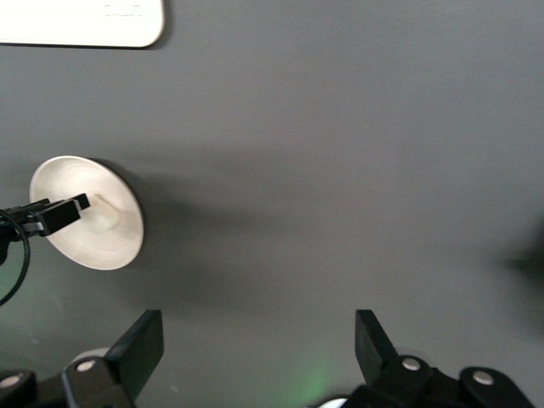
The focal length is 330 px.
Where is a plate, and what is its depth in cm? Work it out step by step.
Pixel: (96, 248)
Endpoints: (63, 156), (114, 269)
Size in the image = √((114 − 63)² + (269 − 156)²) = 124 px
Actual size ≈ 19.7 cm
Depth = focal length × actual size / size in the image = 330 × 19.7 / 124 = 52.4 cm
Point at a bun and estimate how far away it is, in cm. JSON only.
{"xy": [104, 215], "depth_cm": 53.6}
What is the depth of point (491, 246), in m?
0.432
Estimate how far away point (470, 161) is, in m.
0.398
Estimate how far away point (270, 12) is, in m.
0.382
